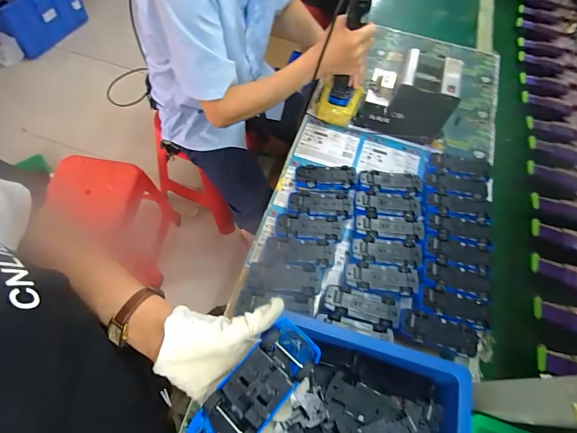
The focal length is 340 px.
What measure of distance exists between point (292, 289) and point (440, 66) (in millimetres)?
600

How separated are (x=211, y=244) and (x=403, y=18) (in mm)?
1143

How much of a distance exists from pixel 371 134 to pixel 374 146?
0.032 meters

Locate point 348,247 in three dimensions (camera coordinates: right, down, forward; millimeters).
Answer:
(119, 64, 687)

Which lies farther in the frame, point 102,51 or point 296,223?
point 102,51

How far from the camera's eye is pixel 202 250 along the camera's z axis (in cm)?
141.2

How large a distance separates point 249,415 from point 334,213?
0.443m

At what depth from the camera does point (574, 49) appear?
40.04 inches

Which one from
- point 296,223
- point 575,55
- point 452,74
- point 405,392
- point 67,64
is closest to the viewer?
point 405,392

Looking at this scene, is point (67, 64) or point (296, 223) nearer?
point (296, 223)

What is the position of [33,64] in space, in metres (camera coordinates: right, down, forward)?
(-1.484, -0.880, 1.862)

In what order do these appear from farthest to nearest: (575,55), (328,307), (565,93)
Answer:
(575,55) > (565,93) > (328,307)

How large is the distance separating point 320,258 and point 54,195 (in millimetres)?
900

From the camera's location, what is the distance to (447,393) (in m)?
0.499

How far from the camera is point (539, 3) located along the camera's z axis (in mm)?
1151

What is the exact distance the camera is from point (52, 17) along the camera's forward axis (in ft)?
6.038

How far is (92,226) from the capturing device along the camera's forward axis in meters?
1.055

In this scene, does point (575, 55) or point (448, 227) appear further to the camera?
point (575, 55)

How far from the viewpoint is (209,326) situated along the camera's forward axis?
12.09 inches

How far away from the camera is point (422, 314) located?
589mm

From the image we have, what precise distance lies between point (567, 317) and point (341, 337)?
0.434 metres

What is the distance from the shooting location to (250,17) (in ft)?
2.781

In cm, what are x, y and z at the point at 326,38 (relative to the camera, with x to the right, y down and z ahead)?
(7.1, -34.7, 66.5)
